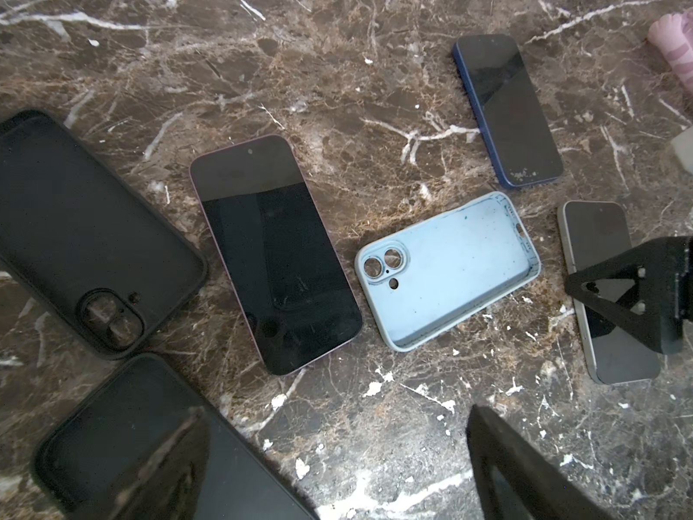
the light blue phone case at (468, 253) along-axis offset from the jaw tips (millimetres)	150
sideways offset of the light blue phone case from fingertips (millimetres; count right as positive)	+107
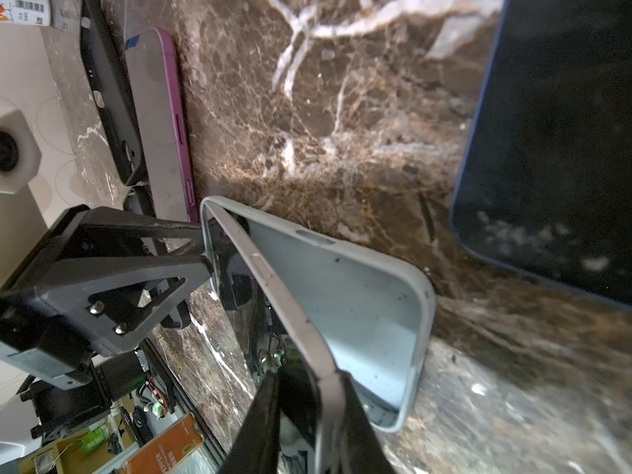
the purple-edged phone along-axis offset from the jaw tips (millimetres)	144
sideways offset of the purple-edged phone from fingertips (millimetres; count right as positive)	-99
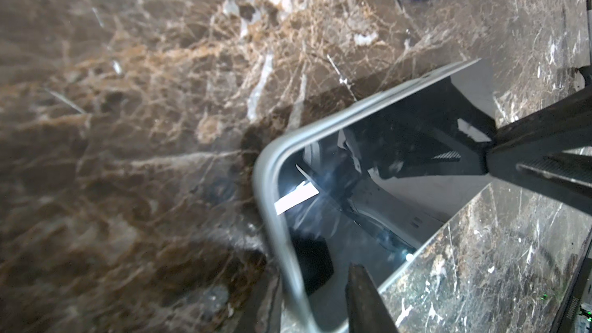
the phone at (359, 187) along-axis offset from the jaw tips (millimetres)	23
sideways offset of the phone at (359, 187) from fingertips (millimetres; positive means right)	+19
